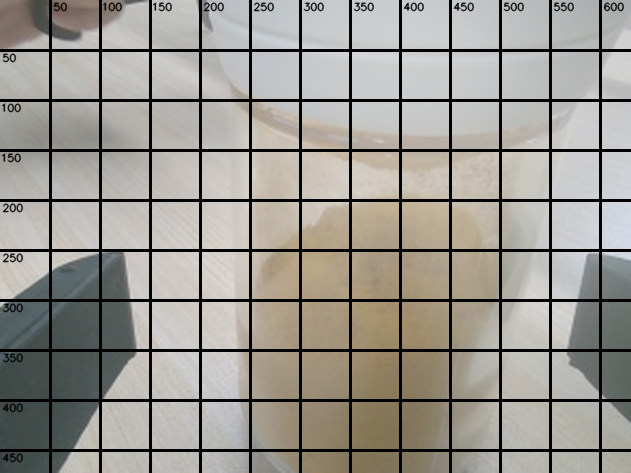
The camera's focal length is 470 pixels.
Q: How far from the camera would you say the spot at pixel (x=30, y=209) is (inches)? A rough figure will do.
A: About 9 inches.
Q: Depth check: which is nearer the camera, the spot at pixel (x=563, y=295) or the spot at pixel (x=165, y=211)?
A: The spot at pixel (x=563, y=295).
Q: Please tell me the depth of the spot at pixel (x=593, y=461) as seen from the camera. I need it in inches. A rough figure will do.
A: About 5 inches.
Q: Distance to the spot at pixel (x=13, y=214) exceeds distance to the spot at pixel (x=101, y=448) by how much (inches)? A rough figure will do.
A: About 4 inches.
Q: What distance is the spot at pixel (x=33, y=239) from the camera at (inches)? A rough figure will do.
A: About 8 inches.
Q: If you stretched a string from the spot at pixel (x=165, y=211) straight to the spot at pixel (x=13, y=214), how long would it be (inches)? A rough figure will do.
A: About 3 inches.
